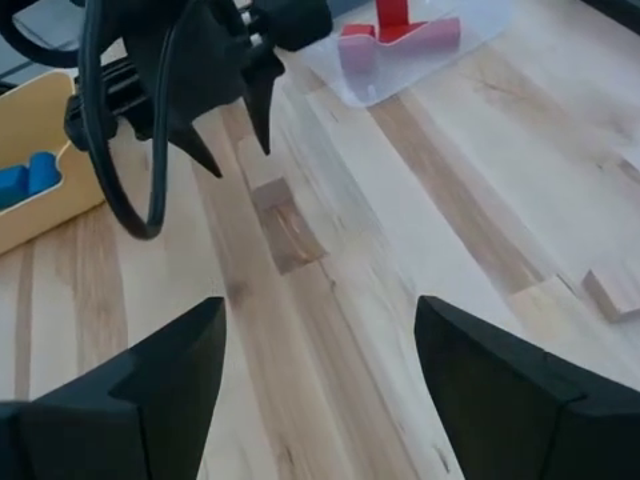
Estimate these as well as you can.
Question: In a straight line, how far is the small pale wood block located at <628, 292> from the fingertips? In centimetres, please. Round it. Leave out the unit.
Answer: 24

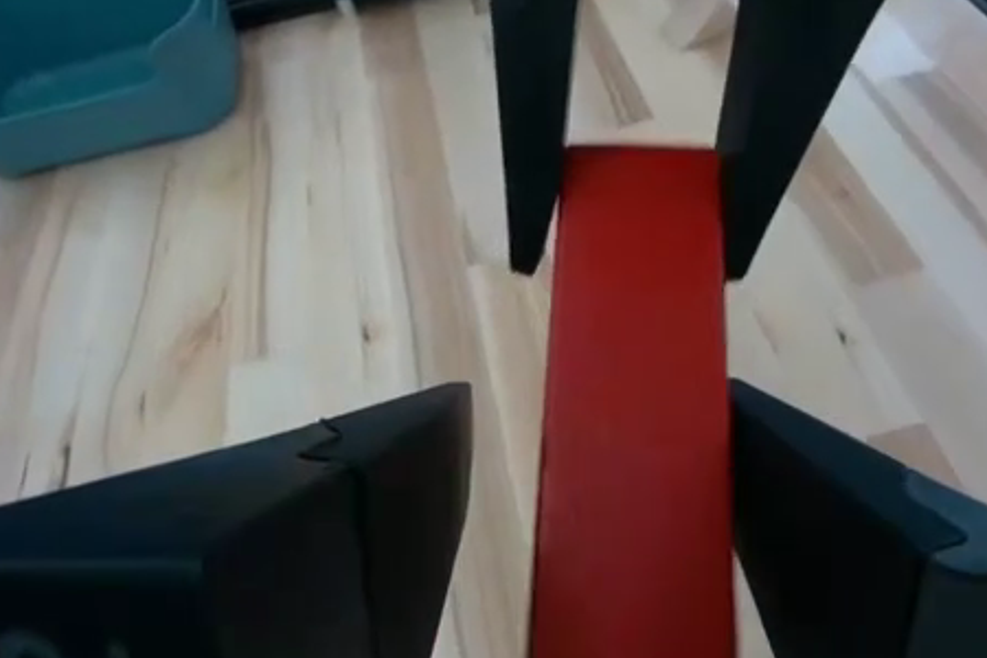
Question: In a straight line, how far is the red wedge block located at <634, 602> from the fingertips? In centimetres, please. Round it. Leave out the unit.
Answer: 3

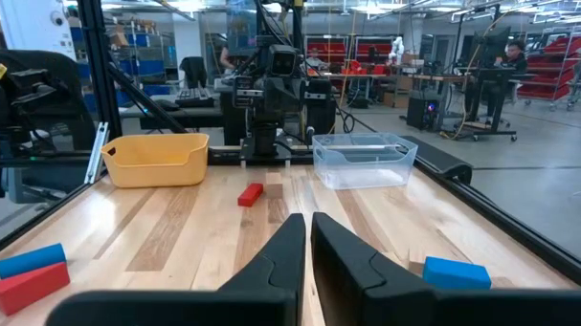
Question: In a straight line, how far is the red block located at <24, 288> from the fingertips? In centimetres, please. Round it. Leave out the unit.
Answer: 36

